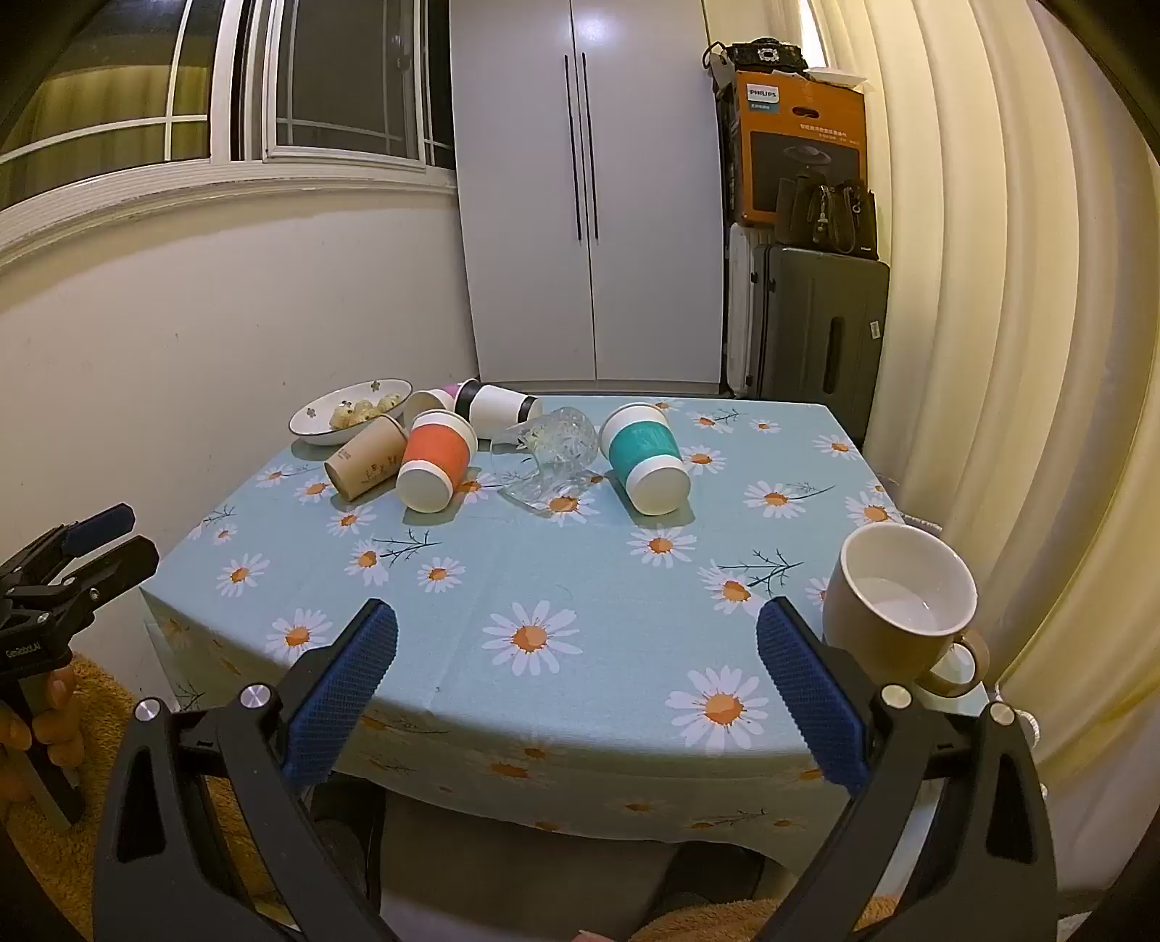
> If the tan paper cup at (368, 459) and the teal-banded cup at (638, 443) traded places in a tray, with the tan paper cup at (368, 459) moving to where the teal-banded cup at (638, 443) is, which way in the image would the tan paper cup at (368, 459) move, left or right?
Right.
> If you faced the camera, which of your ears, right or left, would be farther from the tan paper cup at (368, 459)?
Left.
